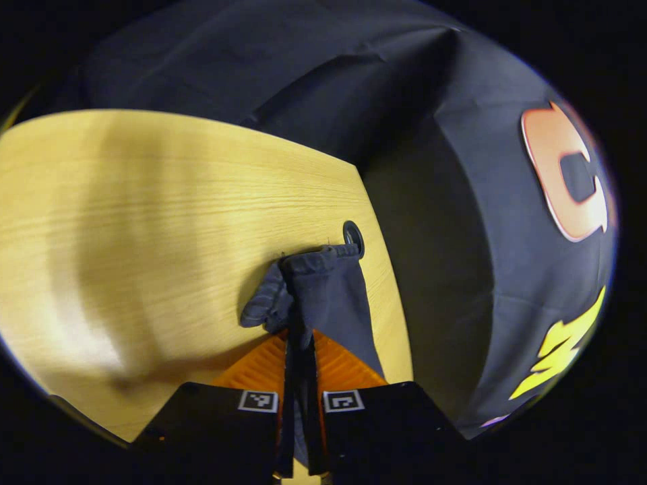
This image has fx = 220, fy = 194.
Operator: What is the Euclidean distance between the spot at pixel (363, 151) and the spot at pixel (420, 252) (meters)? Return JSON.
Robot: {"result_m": 0.22}
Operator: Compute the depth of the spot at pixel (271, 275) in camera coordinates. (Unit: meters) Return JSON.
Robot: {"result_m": 0.14}
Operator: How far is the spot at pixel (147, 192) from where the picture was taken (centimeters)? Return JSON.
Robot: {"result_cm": 9}
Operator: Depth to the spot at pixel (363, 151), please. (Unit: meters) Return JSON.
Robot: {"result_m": 0.34}
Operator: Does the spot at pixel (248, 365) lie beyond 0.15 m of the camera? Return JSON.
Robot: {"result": false}
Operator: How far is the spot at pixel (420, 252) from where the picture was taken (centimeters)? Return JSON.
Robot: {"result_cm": 32}
